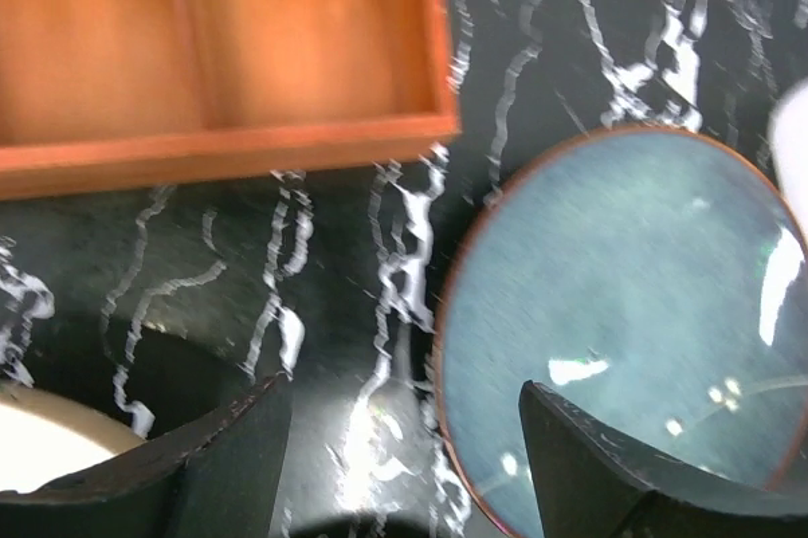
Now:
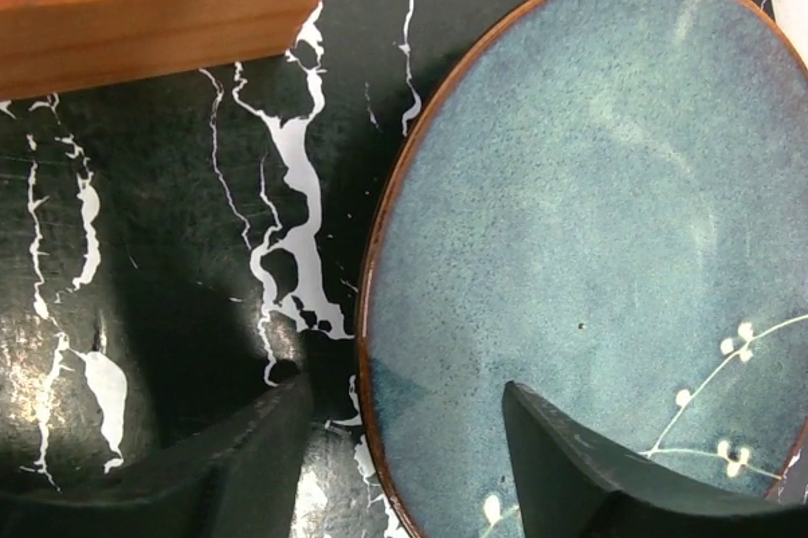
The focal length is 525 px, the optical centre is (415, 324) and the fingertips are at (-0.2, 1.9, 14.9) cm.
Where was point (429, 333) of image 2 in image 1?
[485, 335]
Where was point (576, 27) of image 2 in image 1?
[604, 160]
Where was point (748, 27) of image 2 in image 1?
[735, 169]
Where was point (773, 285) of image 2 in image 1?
[757, 354]
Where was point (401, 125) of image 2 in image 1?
[486, 205]
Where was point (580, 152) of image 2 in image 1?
[603, 235]
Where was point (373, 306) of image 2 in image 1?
[450, 310]
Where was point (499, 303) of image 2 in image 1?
[534, 326]
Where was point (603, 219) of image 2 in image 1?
[617, 283]
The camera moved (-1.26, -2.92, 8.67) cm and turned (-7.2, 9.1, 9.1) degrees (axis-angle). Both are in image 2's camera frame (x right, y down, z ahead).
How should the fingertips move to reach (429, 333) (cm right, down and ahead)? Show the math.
Same point in image 1: (485, 335)
Lens distortion: small
Corrected for the turn = (485, 335) rotated by (7.2, -9.1, -9.1) degrees = (397, 265)
Shift in y = 265 - 333 = -68 px
Pixels from centre = 265 - 324 = -59 px
Depth = (focal length × move down - pixels from centre × move ahead) / shift = (525 × (-2.92) - (-59) × 8.67) / (-68) = (-1533 - (-511.53)) / (-68) = -1021.47 / (-68) = 15.0 cm
Right of the camera = (x - centre x) × depth / focal length = (429 - 415) × 15.0 / 525 = 0.4 cm
Down from the camera = (y - centre y) × depth / focal length = (333 - 324) × 15.0 / 525 = 0.3 cm
From the fingertips = (right, down, depth) - fingertips = (0.4, 0.3, 15.0) - (-0.2, 1.9, 14.9) = (0.6, -1.6, 0.1) cm
Between the fingers? maybe
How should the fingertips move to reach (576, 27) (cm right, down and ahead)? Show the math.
Same point in image 1: (604, 160)
Lens distortion: small
Corrected for the turn = (604, 160) rotated by (7.2, -9.1, -9.1) degrees = (488, 71)
Shift in x = 488 - 576 = -88 px
Pixels from centre = 488 - 415 = 73 px
Depth = (focal length × move right - pixels from centre × move ahead) / shift = (525 × (-1.26) - 73 × 8.67) / (-88) = (-661.5 - 632.91) / (-88) = -1294.41 / (-88) = 14.7 cm
Right of the camera = (x - centre x) × depth / focal length = (576 - 415) × 14.7 / 525 = 4.5 cm
Down from the camera = (y - centre y) × depth / focal length = (27 - 324) × 14.7 / 525 = -8.3 cm
From the fingertips = (right, down, depth) - fingertips = (4.5, -8.3, 14.7) - (-0.2, 1.9, 14.9) = (4.7, -10.2, -0.2) cm
Between the fingers? no
